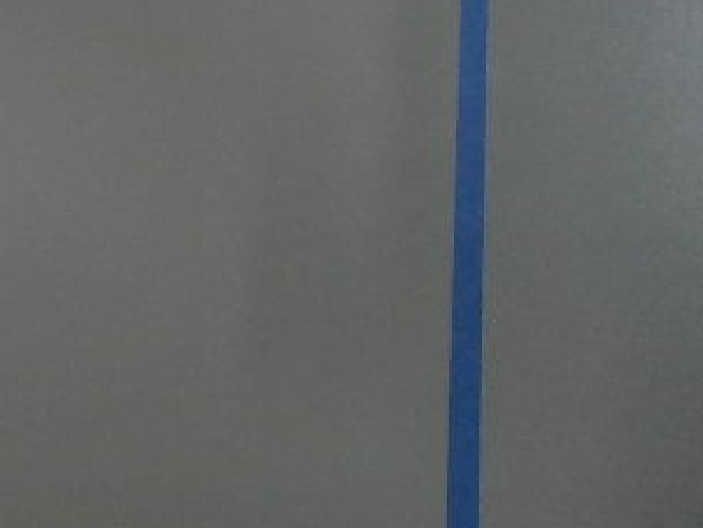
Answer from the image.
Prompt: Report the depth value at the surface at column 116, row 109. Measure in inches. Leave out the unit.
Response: 15.9

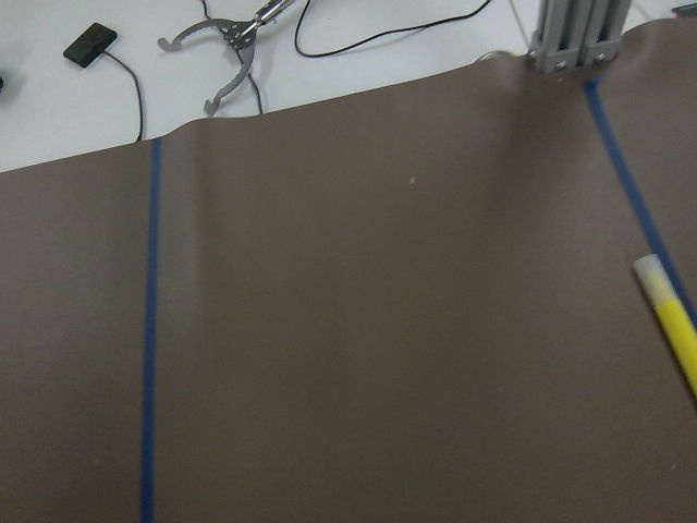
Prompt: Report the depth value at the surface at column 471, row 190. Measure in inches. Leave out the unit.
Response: 16.1

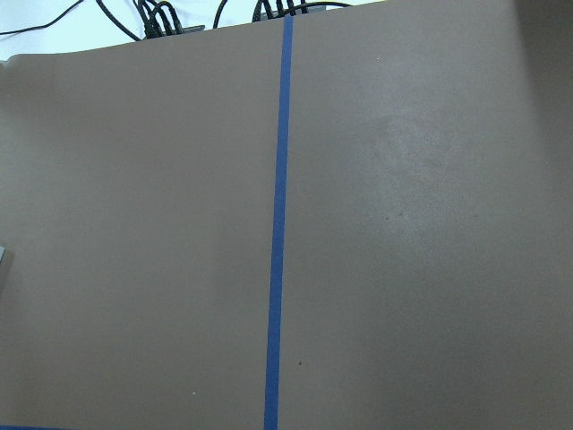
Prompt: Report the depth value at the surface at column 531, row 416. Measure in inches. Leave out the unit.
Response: 10.4

